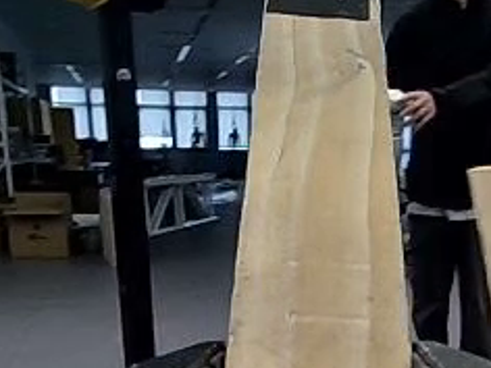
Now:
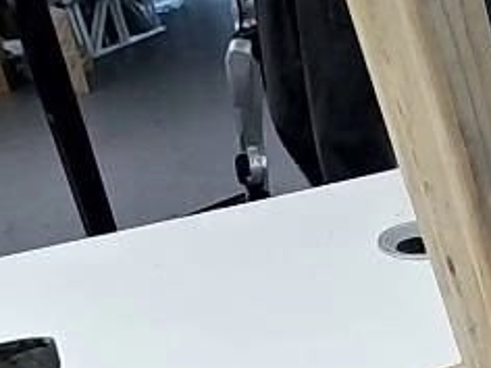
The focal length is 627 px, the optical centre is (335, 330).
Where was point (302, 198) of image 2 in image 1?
out of view
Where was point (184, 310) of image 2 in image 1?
out of view
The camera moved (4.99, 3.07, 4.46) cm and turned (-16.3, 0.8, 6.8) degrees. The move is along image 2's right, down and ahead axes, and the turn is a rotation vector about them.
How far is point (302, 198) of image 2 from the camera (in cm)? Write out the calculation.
Same point in image 1: out of view, so can't triangulate
Depth ≈ 50.3 cm
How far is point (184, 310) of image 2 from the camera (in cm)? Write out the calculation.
Same point in image 1: out of view, so can't triangulate
Depth ≈ 37.2 cm
